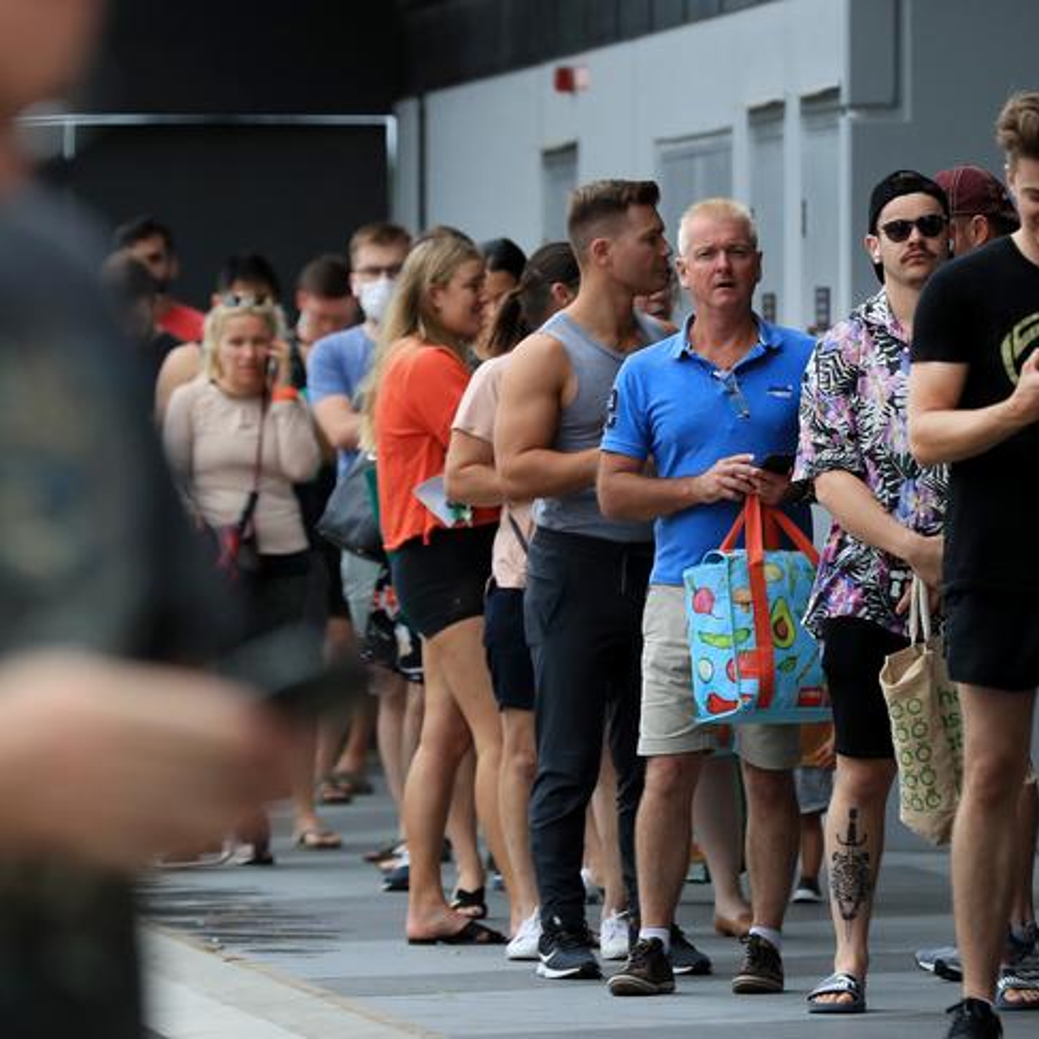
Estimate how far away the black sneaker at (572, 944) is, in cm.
1885.9
